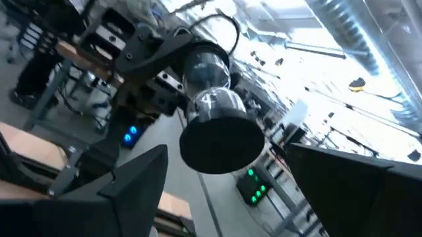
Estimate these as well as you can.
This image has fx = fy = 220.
Input: how much to nudge the hand left or right for the hourglass at (212, 105)
Report lengths in inches. Format: JSON Use signs: + is right.
Output: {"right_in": -0.4}
Input: In the gripper's camera frame: up or down to point at the hourglass at (212, 105)? Format: JSON
Output: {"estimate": "up"}
Input: How far forward is the hourglass at (212, 105), measured from the fingertips along where the gripper points? Report lengths in inches. Format: JSON
Output: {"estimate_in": 0.5}
